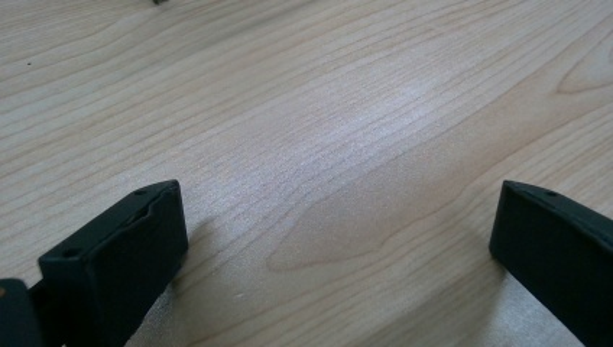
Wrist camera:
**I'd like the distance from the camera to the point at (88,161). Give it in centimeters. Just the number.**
10.9

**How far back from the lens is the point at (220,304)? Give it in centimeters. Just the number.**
9.0

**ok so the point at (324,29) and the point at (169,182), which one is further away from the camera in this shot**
point at (324,29)

